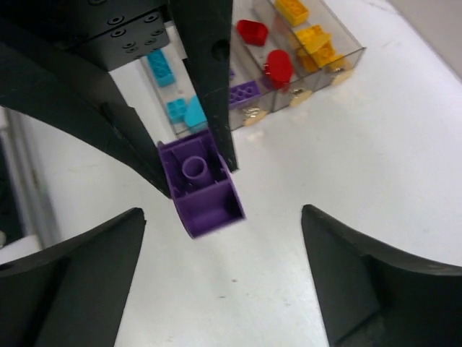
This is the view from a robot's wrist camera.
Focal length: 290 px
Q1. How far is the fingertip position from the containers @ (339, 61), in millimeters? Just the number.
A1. 384

